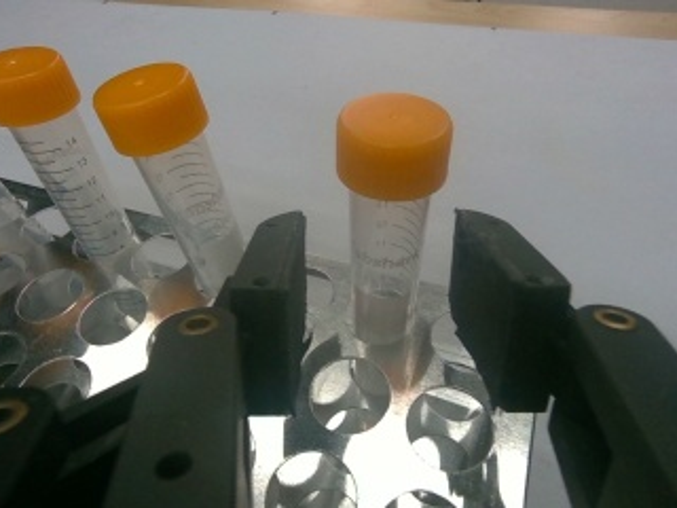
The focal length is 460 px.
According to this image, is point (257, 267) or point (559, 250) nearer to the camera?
point (257, 267)

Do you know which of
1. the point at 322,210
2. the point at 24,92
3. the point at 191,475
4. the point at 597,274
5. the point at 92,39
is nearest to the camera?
the point at 191,475

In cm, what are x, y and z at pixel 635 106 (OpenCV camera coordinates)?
(19.2, -9.5, 29.1)

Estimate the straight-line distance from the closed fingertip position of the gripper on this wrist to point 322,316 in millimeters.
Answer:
21

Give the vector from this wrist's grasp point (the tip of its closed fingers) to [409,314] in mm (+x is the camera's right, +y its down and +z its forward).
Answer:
(7, 9, 2)

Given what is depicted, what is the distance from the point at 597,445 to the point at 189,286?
10.7 centimetres

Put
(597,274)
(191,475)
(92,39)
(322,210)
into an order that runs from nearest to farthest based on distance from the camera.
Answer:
1. (191,475)
2. (597,274)
3. (322,210)
4. (92,39)

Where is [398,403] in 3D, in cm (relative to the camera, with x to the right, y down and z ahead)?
(1.4, 3.4, 10.4)

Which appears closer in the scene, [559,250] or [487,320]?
[487,320]

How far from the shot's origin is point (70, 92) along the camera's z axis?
0.370ft

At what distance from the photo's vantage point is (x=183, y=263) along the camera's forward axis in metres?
0.14

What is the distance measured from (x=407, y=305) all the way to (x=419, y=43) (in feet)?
1.06

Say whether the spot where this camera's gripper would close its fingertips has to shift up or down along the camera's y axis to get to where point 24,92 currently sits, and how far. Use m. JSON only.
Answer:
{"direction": "up", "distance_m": 0.043}

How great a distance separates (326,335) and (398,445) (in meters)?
0.03

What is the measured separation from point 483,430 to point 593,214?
0.18 meters

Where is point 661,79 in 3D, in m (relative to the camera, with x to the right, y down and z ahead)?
(0.222, -0.120, 0.310)

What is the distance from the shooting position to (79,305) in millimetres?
131

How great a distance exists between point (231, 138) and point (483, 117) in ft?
0.55

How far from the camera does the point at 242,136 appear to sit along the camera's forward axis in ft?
1.01

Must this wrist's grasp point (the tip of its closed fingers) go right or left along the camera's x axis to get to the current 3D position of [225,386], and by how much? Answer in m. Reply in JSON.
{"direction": "left", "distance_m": 0.025}

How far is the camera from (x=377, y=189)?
86 millimetres

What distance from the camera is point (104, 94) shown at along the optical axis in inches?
3.67

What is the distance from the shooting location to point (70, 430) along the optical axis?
0.204ft

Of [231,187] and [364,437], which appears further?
[231,187]

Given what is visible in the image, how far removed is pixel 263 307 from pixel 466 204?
0.632ft

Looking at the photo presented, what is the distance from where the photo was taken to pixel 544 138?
278mm

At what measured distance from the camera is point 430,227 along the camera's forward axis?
23.9 cm
